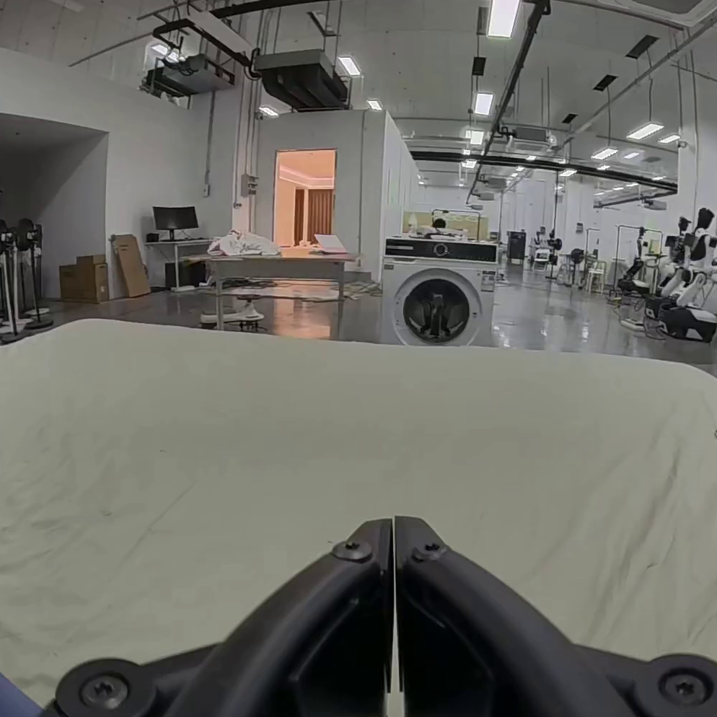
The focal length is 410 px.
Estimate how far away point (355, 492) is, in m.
0.450
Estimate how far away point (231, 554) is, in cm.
33.2
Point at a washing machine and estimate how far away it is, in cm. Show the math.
Position in the image: (438, 283)
Edges: (382, 289), (493, 296)
Span in the image = √((493 − 382)² + (296 − 289)²) = 111 px
Actual span ≈ 57.9 cm
Distance = focal length × actual span ÷ span in the image = 410 × 57.9 ÷ 111 = 213.9 cm
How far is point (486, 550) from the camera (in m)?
0.359
